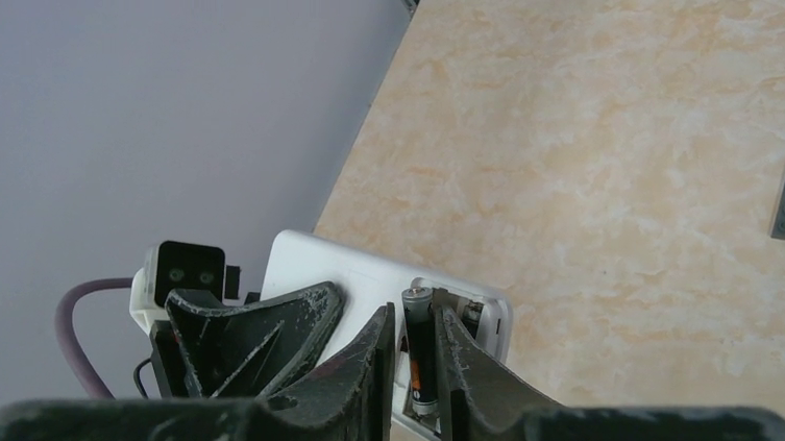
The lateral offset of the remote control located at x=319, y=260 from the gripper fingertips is 4 cm to the left.
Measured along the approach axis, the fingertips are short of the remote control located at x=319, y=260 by 4 cm.
